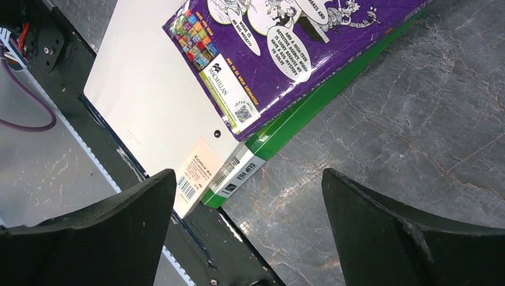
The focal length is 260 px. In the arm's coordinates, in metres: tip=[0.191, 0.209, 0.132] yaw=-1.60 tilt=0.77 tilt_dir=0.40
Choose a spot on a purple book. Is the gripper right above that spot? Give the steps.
Purple book: pixel (265, 47)
Spot straight below the gripper: (295, 137)
Error right in the image ≈ -0.015 m
Error up in the image ≈ 0.080 m
Image right, in the arm's axes = (cos(yaw), sin(yaw)) = (cos(-1.60), sin(-1.60)) = (-0.029, -1.000)
Image up, in the arm's axes = (-sin(yaw), cos(yaw)) = (1.000, -0.029)
Move = error right * image right + error up * image up = -0.015 * (-0.029, -1.000) + 0.080 * (1.000, -0.029) = (0.080, 0.013) m
Target = tip + move = (0.191, 0.209) + (0.080, 0.013) = (0.271, 0.222) m
Length of the move = sqrt(0.080^2 + 0.013^2) = 0.081 m
Lined up (within 0.02 m)? 0.081 >= 0.02, so no
